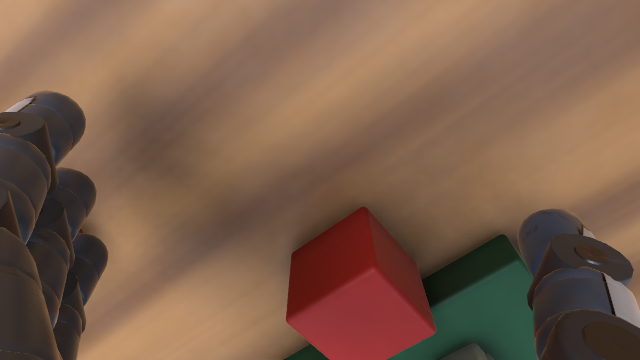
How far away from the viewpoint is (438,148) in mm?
159

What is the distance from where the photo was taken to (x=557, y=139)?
0.16m

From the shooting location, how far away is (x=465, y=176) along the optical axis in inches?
6.49

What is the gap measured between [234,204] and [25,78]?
0.08 m

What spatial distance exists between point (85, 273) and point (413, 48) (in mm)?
121

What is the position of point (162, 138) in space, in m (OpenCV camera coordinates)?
(-0.056, -0.015, 0.157)

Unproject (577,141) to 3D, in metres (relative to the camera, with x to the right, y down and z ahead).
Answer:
(0.092, -0.014, 0.158)

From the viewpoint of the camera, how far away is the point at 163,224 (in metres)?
0.17

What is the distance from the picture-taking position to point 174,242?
17.9 centimetres

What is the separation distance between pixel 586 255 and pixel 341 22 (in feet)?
0.31

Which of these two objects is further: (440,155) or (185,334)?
(185,334)

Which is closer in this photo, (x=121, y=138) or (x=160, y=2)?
(x=160, y=2)

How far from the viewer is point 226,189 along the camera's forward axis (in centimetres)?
16.7

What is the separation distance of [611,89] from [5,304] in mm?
173

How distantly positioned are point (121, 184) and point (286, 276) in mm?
75

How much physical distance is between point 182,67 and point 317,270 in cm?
8.3

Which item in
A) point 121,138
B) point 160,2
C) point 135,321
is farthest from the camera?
point 135,321

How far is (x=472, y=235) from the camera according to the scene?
0.18 meters

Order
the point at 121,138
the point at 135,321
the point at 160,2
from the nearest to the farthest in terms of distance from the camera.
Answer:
the point at 160,2 → the point at 121,138 → the point at 135,321

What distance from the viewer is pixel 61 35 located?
0.460ft

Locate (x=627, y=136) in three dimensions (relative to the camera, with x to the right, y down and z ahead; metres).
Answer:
(0.110, -0.016, 0.157)

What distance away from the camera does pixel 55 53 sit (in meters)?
0.14

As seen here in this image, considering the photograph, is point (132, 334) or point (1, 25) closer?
point (1, 25)
